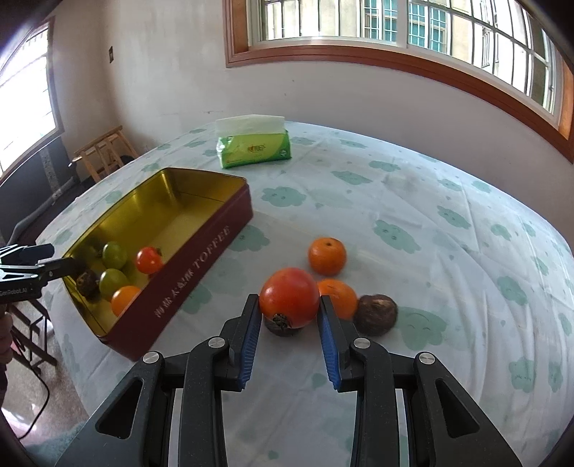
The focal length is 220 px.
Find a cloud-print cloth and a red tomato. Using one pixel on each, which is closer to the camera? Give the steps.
Cloud-print cloth: at (431, 223), depth: about 27.0 cm
Red tomato: at (289, 297), depth: about 10.3 cm
Compare the depths: 10.3 < 27.0
Closer to the camera: red tomato
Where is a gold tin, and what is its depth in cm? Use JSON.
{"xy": [201, 244], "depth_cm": 20.1}
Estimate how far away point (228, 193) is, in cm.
28.8
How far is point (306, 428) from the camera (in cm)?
11.7
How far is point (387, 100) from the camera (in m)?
0.580
